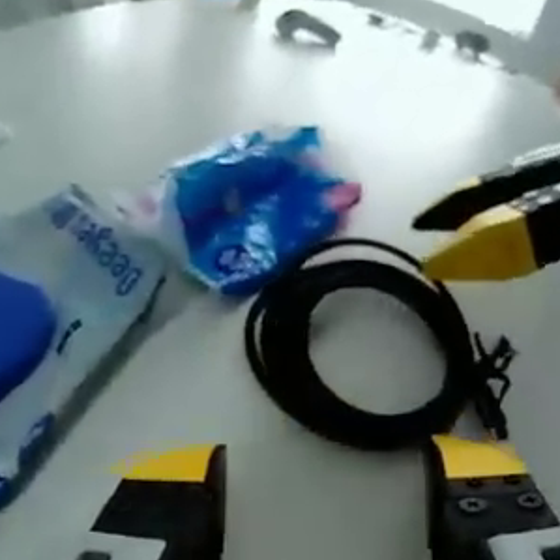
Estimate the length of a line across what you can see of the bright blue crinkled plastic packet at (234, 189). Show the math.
Actual size: about 7.3 cm
Edge pixels: (206, 150), (288, 261)
Size in pixels = sqrt((288 - 206)^2 + (261 - 150)^2) = 138 px
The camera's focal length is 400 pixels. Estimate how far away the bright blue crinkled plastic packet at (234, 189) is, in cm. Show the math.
Depth = focal length * actual size / size in pixels = 400 * 7.3 / 138 = 21.2 cm
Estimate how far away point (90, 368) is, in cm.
13.8
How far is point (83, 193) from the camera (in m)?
0.190
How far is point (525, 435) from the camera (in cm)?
17.0
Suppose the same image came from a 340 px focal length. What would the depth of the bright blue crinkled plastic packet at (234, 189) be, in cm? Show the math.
Depth = focal length * actual size / size in pixels = 340 * 7.3 / 138 = 18.0 cm
